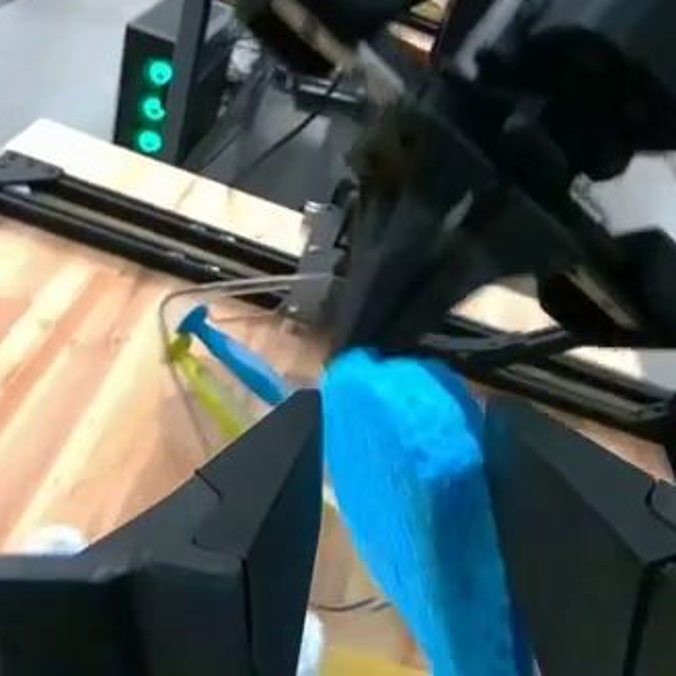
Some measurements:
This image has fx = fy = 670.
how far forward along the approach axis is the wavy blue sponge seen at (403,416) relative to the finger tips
7 millimeters or so.
